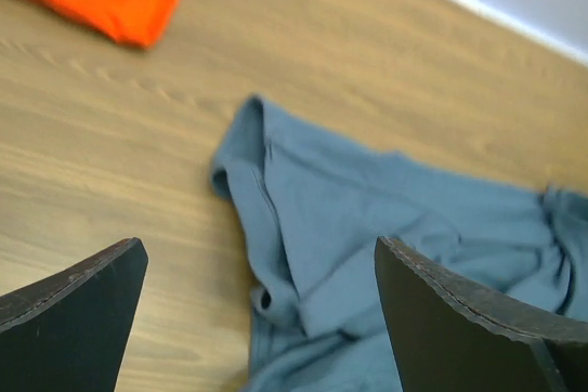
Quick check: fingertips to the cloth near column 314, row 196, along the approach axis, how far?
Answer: 16.3 centimeters more.
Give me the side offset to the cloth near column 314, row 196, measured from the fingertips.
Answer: 4.1 centimeters right or so.
